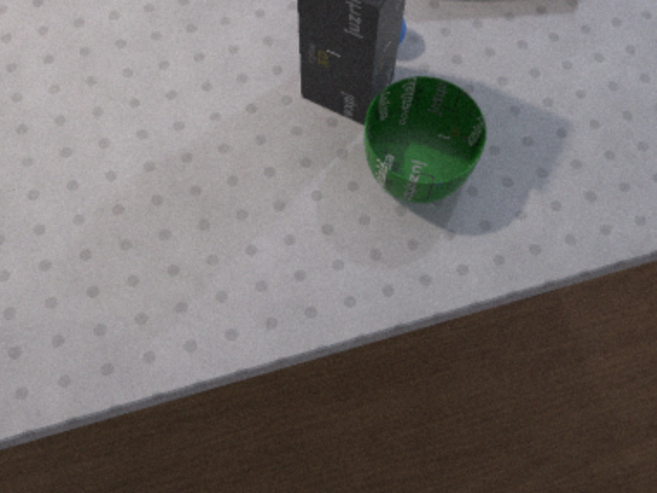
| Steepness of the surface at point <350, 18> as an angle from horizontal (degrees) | 90 |
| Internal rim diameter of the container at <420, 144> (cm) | 10.2 |
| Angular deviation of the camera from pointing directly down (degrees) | 21 |
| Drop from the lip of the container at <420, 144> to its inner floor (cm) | 4.8 |
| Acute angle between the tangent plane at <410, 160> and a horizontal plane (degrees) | 0 |
